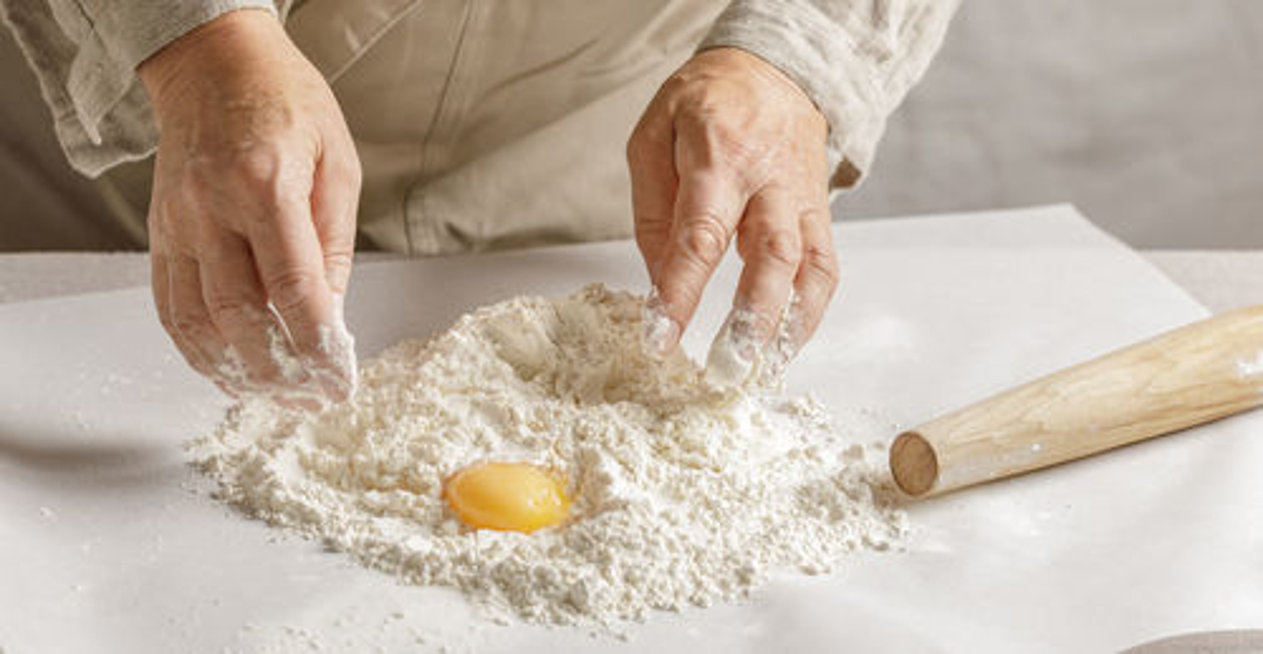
How long is the raw egg at its longest point? Reply in plain English. Answer: Around 5.2 centimetres long.
what length is the mound of flour
Reply in plain English. Answer: I'd say 29.0 centimetres.
